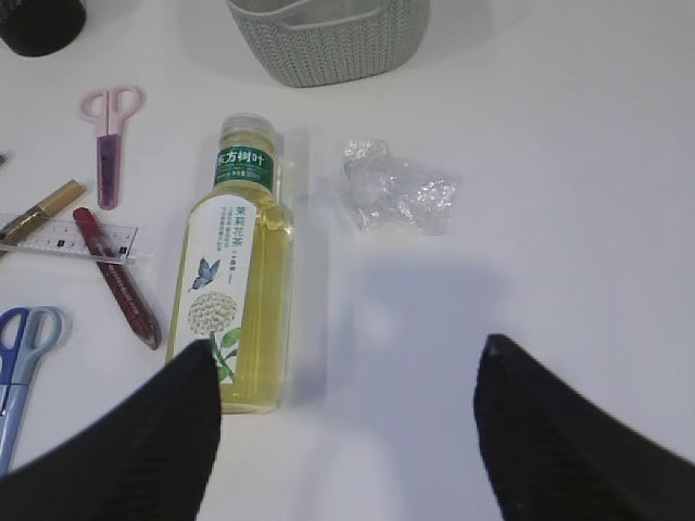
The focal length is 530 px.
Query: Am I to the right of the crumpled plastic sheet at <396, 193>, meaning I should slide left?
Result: no
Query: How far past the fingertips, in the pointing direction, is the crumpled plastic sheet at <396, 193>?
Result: 25.9 cm
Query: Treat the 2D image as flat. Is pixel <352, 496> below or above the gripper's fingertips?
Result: below
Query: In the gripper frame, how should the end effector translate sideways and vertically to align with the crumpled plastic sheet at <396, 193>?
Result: right: 4.2 cm / down: 5.4 cm
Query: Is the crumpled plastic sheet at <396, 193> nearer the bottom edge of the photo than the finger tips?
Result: no
